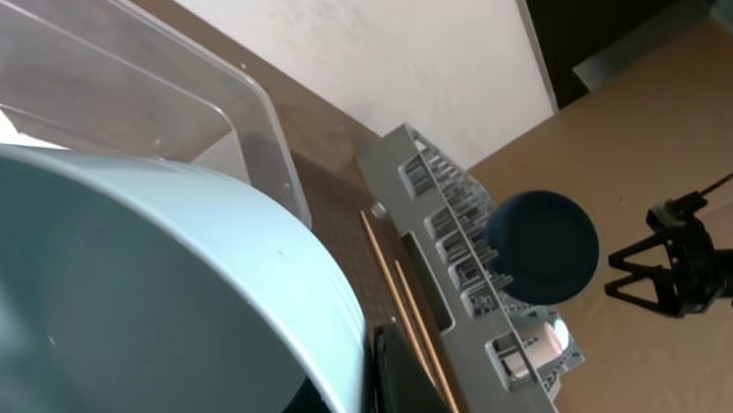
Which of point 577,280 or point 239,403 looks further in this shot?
point 577,280

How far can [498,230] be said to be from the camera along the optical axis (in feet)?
2.521

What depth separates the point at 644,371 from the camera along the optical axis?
0.945 m

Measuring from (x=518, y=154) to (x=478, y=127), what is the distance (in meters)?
0.222

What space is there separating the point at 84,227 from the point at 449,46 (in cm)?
71.1

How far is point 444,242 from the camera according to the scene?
586 millimetres

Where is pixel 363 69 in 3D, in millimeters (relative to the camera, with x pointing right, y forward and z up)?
(-5, 681, 231)

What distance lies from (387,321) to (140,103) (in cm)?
32.9

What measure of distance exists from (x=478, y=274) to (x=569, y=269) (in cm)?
24.5

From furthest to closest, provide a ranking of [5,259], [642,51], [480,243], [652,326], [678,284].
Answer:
[642,51] → [652,326] → [480,243] → [678,284] → [5,259]

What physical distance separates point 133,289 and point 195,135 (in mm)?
208

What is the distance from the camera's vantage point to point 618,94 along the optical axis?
3.501 feet

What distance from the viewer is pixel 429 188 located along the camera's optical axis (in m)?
0.608

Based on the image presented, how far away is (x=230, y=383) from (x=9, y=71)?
0.218 meters

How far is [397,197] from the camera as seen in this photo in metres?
0.626

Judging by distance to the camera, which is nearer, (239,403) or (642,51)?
(239,403)

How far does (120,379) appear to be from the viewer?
11.9 centimetres

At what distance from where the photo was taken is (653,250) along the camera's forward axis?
472mm

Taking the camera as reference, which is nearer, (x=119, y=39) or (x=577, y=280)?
(x=119, y=39)

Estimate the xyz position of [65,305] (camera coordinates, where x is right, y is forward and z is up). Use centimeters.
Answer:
(-8.3, 11.2, -2.8)

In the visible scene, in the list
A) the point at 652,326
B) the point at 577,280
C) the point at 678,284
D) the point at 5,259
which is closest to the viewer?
the point at 5,259

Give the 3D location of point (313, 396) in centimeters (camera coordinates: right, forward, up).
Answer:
(-0.8, 6.1, -2.8)

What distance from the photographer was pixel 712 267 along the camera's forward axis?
1.419ft
